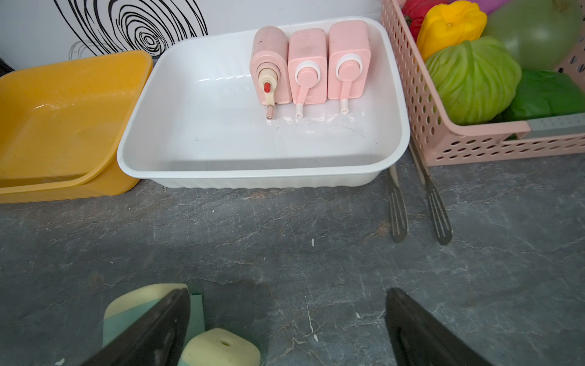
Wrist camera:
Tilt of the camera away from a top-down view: 26 deg
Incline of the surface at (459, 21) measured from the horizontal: 7 deg
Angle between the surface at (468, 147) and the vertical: 7 deg
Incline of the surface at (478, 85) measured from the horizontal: 34 deg
